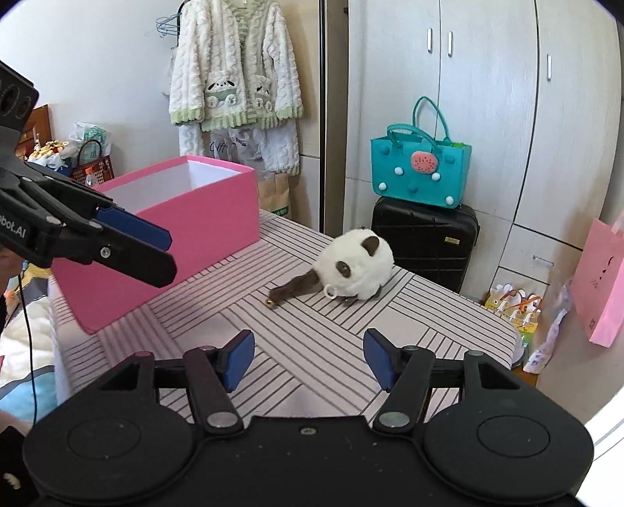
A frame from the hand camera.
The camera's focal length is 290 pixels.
Along the viewing direction, how far away is the spot at pixel x=238, y=143 (mm)? 1458 millimetres
Along the viewing direction, how far away is the spot at pixel x=504, y=355 (mm)? 247 millimetres
Along the viewing direction, how far away is the spot at pixel x=169, y=197 (mm)? 481 millimetres
Along the viewing direction, how far away is the spot at pixel x=68, y=196 (mm)? 144 millimetres
Along the viewing direction, how far away is the spot at pixel x=156, y=48 (mm)? 1053 millimetres
